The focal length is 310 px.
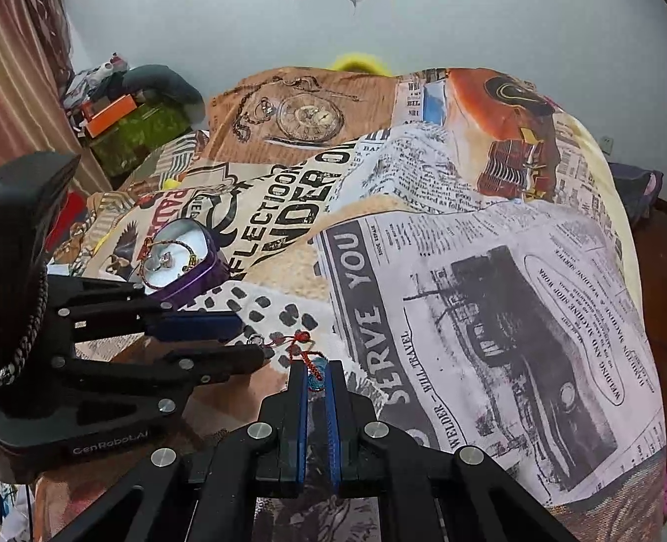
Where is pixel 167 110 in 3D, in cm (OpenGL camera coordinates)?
(-90.7, 93.0, -137.3)

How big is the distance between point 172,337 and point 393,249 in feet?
0.50

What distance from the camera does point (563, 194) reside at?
31.7cm

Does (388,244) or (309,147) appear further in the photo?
(309,147)

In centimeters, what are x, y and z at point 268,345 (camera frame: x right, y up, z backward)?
(-3.9, -4.4, -17.5)

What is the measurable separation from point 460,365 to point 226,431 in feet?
0.43

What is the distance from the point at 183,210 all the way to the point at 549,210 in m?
0.41

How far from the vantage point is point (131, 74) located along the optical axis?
3.534 ft

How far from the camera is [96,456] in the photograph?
7.0cm

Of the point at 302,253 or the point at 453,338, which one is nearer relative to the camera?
the point at 453,338

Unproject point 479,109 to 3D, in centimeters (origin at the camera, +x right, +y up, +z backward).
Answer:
(28.6, 31.5, -48.5)

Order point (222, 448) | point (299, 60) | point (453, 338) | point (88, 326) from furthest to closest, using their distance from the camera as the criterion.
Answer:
1. point (299, 60)
2. point (453, 338)
3. point (88, 326)
4. point (222, 448)

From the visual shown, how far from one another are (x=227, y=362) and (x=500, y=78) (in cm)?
71.2

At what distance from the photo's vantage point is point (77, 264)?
25.43 inches

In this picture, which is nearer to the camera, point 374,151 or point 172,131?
point 374,151

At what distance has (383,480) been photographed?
0.06m

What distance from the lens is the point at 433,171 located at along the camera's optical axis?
311 mm

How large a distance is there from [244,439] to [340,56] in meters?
1.46

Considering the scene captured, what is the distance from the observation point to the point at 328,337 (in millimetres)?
173

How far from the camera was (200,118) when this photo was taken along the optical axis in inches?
61.16

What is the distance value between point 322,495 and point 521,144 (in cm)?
53.7

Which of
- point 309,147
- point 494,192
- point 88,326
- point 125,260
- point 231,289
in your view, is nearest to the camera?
point 88,326

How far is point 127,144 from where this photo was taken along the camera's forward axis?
4.034 feet
